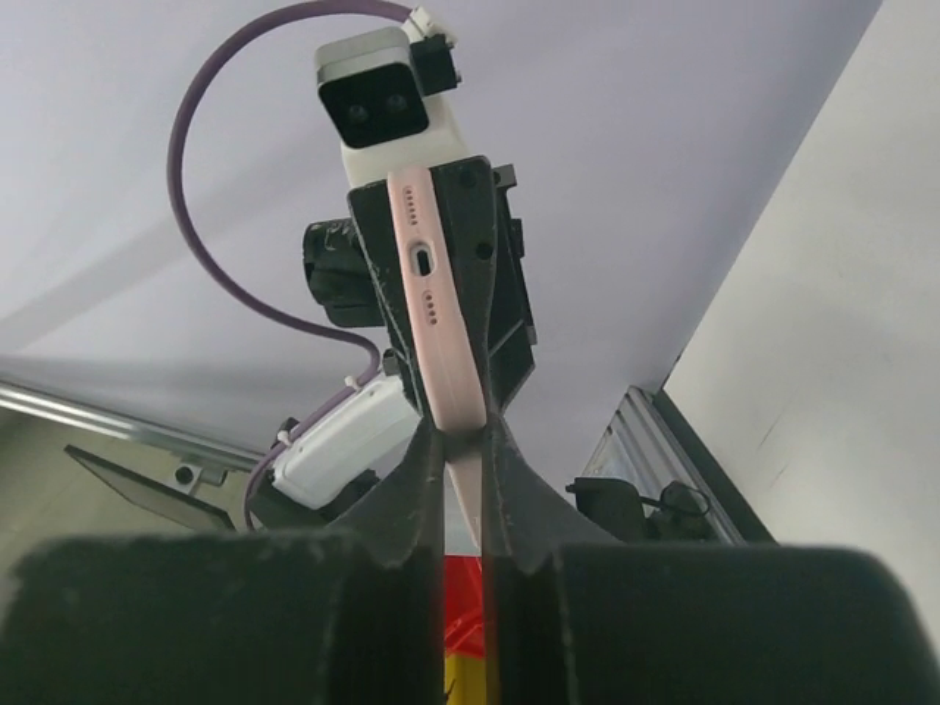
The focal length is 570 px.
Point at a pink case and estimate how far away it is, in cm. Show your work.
Location: (438, 329)
Edge pixels: (407, 306), (456, 295)
Size in the image = √((456 - 407)² + (306 - 295)²) = 50 px
Actual size ≈ 1.3 cm
Depth = focal length × actual size / size in the image = 570 × 1.3 / 50 = 14.8 cm
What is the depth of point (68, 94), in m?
0.647
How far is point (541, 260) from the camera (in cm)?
75.6
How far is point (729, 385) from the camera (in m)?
0.623
